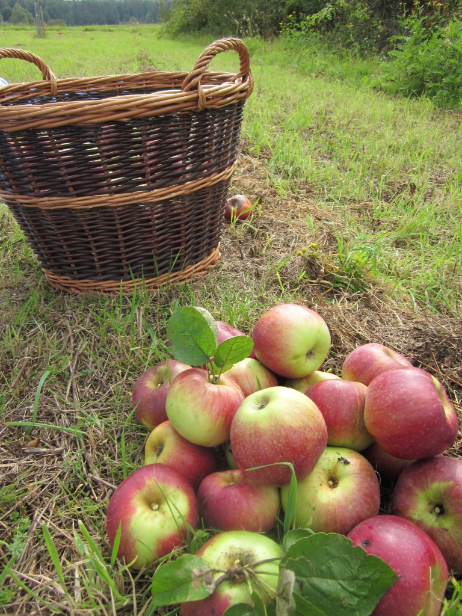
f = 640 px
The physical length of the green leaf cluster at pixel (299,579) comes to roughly 169 mm.
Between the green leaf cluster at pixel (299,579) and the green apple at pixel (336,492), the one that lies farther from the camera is the green apple.
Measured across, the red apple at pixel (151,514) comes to 67 mm.
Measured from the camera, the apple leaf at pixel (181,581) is 449 mm away.
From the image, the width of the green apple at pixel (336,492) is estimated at 77 mm.
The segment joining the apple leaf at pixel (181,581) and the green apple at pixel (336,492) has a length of 147 mm.
